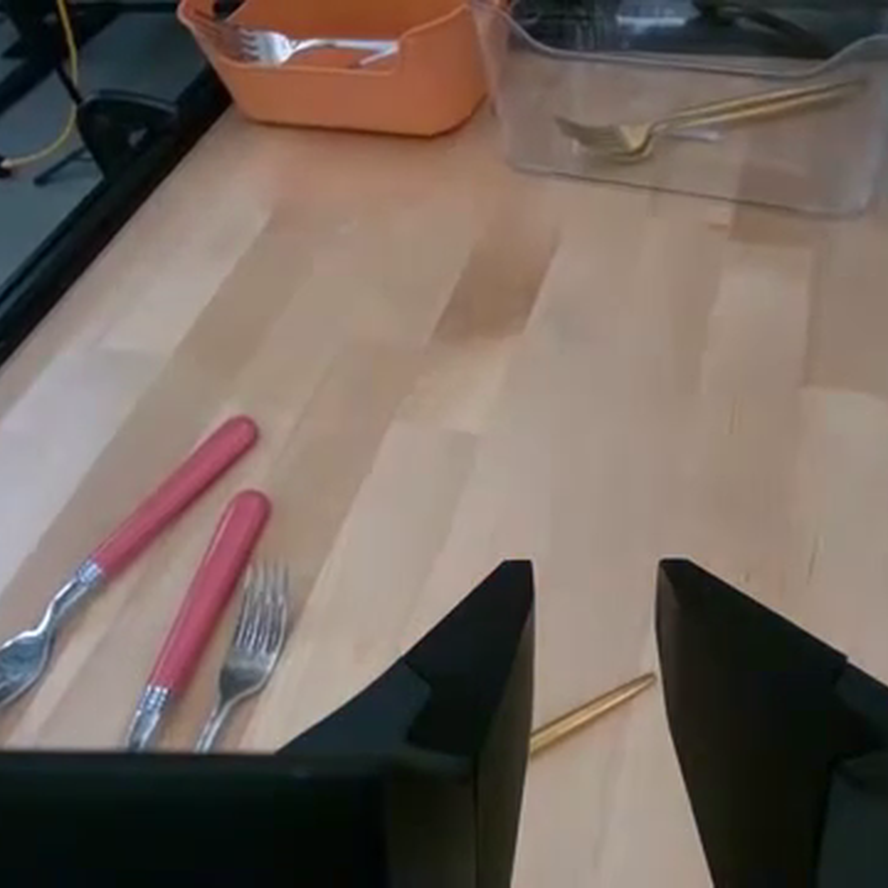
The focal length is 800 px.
The gold utensil @ column 622, row 139 lies ahead of the gripper tips, along the gripper axis, by 40.7 cm.
The pink handle @ column 228, row 442 lies ahead of the gripper tips, along the gripper axis, by 26.7 cm.
The silver fork @ column 260, row 620 lies ahead of the gripper tips, along the gripper axis, by 19.0 cm.
The lateral and vertical move bringing the gripper in line with the silver fork @ column 260, row 620 is 11.8 cm left and 12.4 cm down.
The side of the gripper that the gold utensil @ column 622, row 139 is on is the right.
In the camera picture, the vertical way to aim at the gold utensil @ column 622, row 139 is up.
In the left-right direction, the pink handle @ column 228, row 442 is displaced from the claw by 15.1 cm left.
